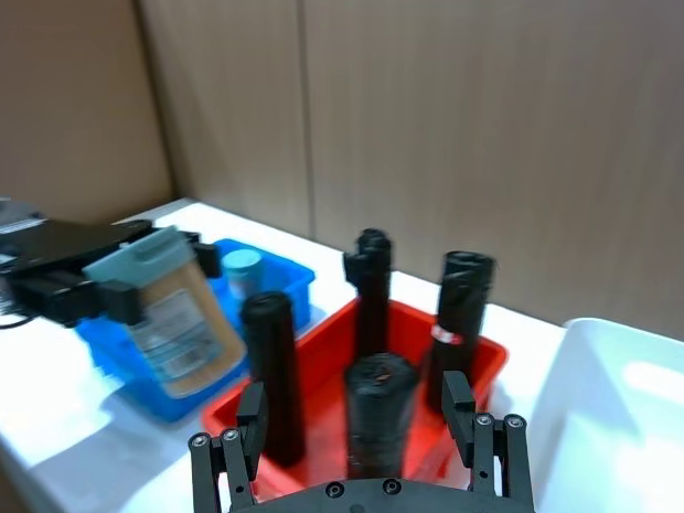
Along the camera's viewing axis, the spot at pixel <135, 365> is 41cm out.
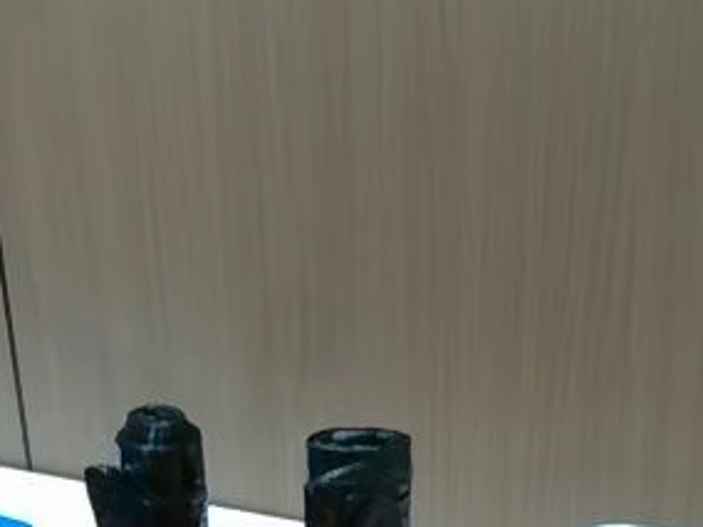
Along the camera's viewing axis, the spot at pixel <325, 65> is 59cm out.
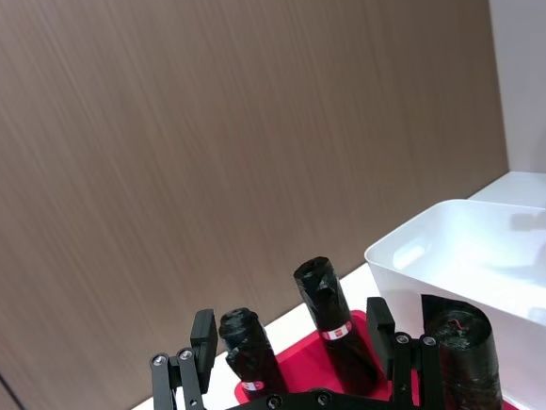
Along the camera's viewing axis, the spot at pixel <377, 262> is 50cm out.
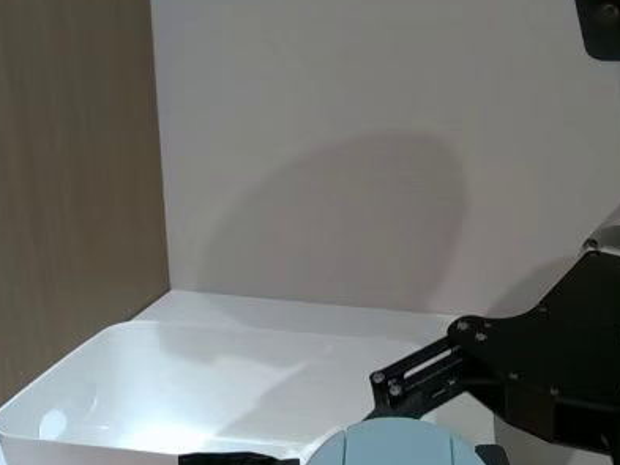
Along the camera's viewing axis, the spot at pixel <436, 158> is 87cm out.
